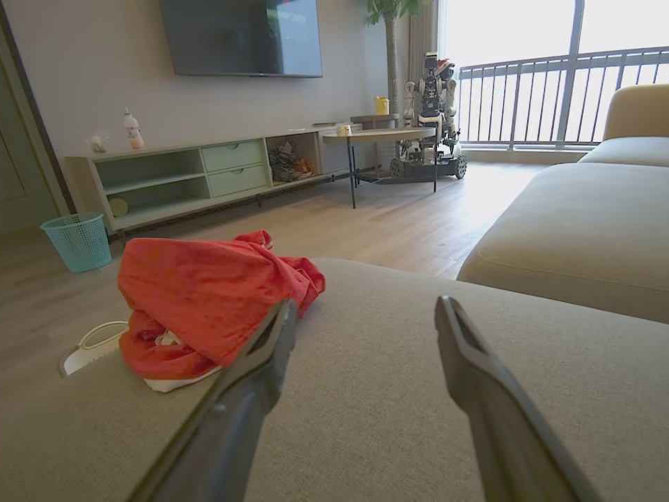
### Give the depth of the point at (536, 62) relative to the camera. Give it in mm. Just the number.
2760

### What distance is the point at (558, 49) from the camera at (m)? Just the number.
2.627

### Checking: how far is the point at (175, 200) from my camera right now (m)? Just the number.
2.090

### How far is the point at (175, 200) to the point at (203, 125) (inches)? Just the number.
19.5

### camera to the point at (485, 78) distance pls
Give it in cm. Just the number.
308.6

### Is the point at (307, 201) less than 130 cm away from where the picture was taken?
no

